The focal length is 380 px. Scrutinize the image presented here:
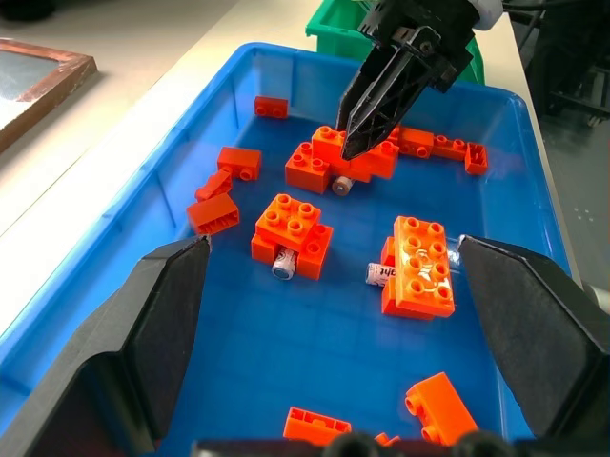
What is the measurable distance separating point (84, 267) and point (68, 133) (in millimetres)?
197

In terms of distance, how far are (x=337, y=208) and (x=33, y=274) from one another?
0.194 meters

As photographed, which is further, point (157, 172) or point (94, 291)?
point (157, 172)

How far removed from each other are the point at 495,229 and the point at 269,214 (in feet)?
0.500

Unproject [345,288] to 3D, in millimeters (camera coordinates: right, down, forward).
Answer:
(24, 36, 230)

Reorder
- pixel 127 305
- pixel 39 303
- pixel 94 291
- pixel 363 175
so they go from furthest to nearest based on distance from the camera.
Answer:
pixel 363 175, pixel 94 291, pixel 39 303, pixel 127 305

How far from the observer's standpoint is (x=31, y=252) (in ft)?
0.752

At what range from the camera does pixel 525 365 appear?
7.2cm

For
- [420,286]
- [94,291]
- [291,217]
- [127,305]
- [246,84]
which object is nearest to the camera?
[127,305]

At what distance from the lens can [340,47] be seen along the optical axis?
0.310 metres

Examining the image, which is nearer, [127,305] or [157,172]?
[127,305]

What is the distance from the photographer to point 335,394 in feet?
0.623

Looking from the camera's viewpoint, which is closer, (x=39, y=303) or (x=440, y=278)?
(x=39, y=303)

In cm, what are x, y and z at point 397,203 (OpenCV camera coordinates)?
(6.8, -1.9, 27.8)

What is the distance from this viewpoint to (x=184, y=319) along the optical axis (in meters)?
0.081

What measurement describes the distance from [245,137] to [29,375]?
22.3 cm

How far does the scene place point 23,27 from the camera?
411mm

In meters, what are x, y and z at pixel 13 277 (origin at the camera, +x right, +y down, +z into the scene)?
(-0.169, 0.028, 0.215)

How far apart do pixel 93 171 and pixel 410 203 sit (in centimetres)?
23.7

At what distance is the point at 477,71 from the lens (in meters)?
0.351

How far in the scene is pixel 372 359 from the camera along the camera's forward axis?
0.203 m

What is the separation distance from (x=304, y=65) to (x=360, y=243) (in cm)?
15.9

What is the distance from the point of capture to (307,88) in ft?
1.047
